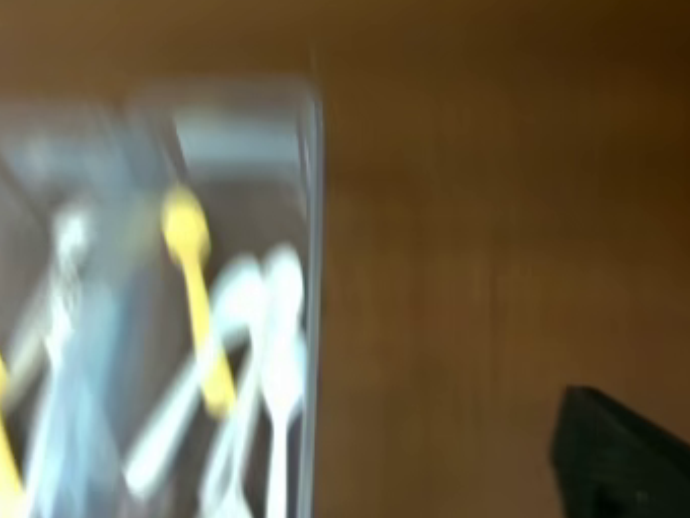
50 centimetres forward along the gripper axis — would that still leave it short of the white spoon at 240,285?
Nope.
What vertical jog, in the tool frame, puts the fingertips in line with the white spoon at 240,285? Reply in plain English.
The TCP, moving up or down in the gripper's own frame to center on the white spoon at 240,285, needs to go 18.8 centimetres down.
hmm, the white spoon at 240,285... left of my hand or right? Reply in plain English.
To line up with the white spoon at 240,285, the gripper must shift left.
